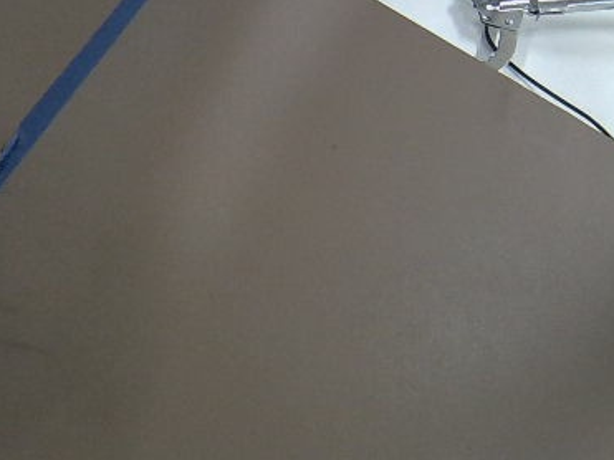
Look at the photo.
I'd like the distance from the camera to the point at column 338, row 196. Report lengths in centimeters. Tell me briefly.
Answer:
The point at column 338, row 196 appears at a camera distance of 37.4 cm.
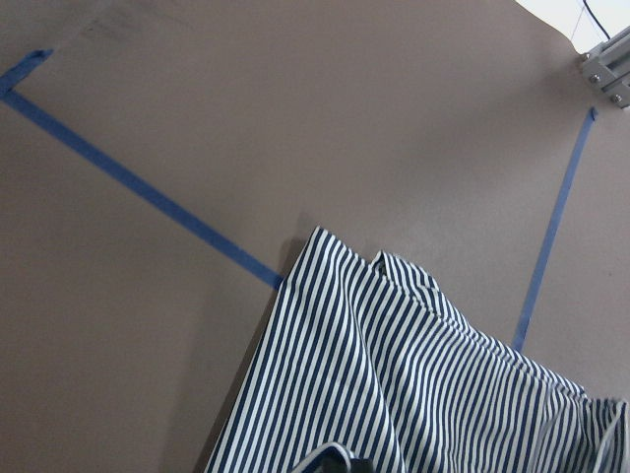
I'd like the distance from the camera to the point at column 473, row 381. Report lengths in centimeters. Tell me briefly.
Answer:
The point at column 473, row 381 appears at a camera distance of 33.5 cm.
